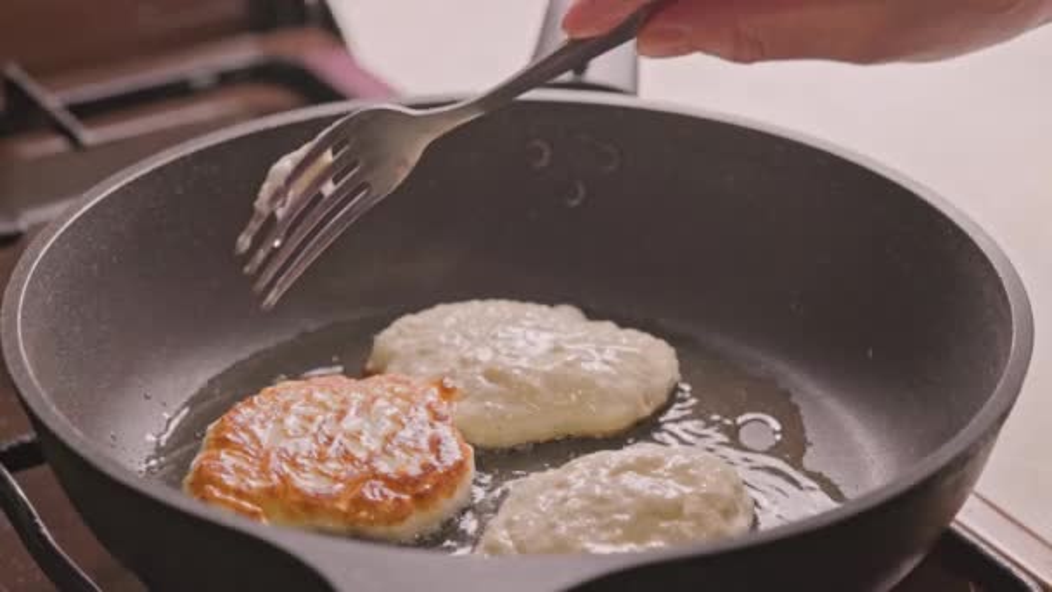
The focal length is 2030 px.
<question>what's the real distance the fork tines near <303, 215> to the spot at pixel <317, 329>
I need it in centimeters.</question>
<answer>5.4 cm</answer>
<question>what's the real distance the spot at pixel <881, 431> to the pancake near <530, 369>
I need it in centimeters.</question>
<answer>9.5 cm</answer>
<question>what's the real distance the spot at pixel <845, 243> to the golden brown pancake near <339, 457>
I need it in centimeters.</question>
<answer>16.2 cm</answer>
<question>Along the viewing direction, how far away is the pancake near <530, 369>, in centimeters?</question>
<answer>53.4 cm</answer>
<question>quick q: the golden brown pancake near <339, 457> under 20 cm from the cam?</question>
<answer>nope</answer>
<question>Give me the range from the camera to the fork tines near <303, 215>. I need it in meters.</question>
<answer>0.543 m</answer>
